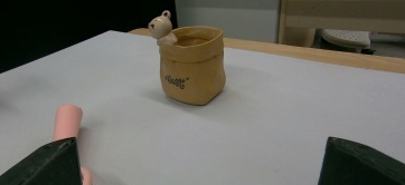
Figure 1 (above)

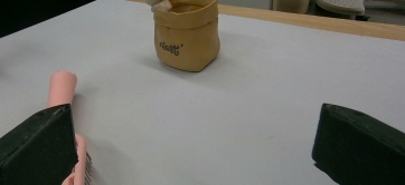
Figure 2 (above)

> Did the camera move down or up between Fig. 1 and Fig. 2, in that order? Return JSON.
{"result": "down"}
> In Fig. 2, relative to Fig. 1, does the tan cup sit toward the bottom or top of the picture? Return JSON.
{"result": "top"}
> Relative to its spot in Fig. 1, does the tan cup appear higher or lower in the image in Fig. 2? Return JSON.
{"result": "higher"}
